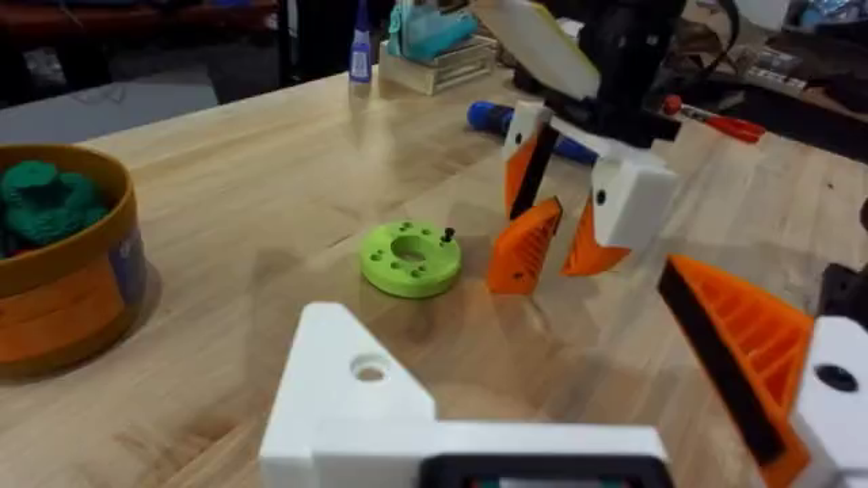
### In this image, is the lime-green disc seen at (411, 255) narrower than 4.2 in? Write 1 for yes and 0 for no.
1

